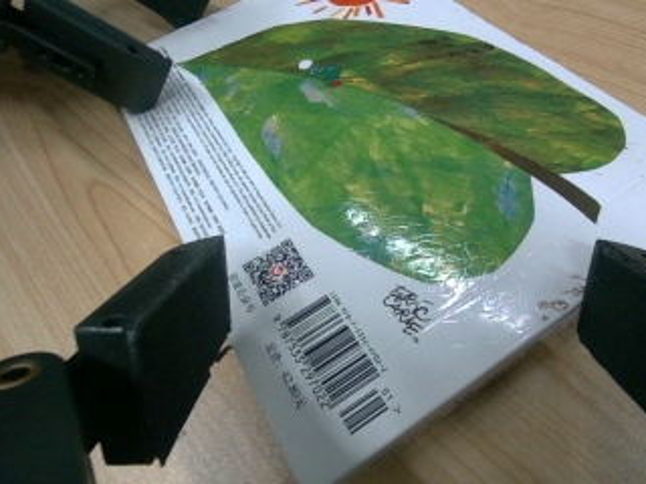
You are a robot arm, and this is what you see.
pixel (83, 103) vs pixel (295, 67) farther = pixel (83, 103)
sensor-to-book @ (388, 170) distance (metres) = 0.115
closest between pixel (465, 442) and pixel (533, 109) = pixel (465, 442)
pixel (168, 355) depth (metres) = 0.070
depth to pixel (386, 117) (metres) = 0.130
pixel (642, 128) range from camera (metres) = 0.113
